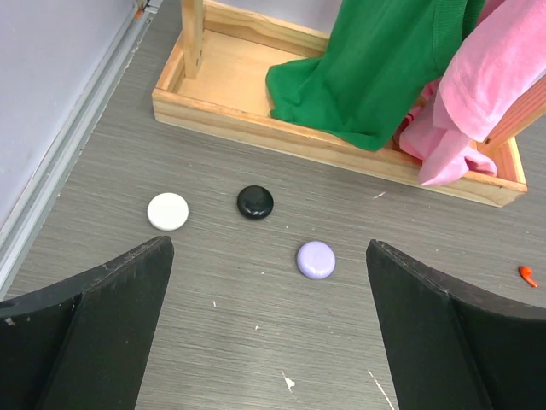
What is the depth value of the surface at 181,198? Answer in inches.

16.7

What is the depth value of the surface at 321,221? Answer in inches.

18.4

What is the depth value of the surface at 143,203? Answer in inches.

16.8

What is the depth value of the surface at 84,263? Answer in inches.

15.0

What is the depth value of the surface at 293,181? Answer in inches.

19.2

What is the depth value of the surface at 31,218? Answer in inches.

15.6

